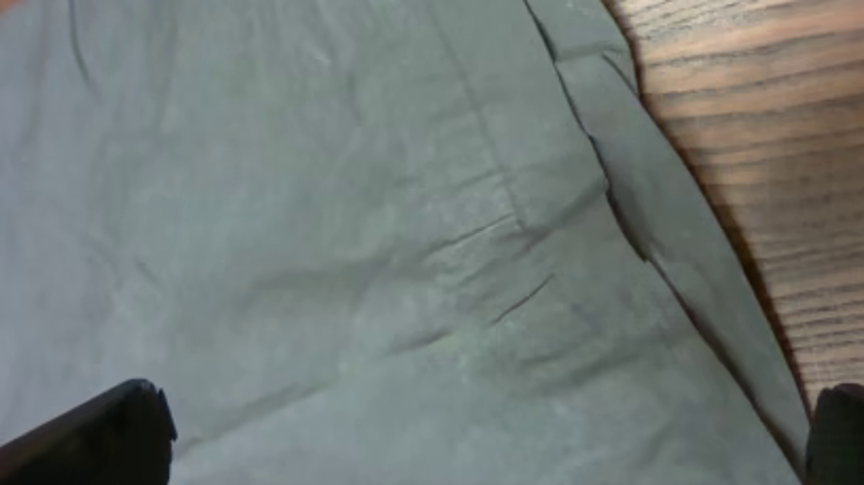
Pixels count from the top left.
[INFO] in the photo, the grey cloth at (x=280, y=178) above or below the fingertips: Above.
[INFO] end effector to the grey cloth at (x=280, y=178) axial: 17.0 centimetres.
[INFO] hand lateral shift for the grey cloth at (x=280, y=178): Left 8.3 centimetres.
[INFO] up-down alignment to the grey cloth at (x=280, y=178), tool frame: Down 4.5 centimetres.
